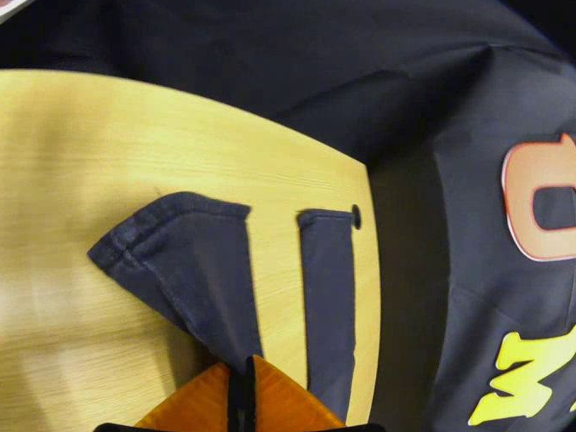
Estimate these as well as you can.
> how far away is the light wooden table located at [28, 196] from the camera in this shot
4 inches
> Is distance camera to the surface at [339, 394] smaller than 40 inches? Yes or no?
yes
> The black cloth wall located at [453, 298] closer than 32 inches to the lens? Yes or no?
yes
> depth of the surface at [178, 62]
26 inches
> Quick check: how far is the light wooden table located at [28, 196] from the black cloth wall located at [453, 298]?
31 inches
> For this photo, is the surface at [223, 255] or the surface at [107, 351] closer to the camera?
the surface at [107, 351]
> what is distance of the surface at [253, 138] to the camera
13 inches
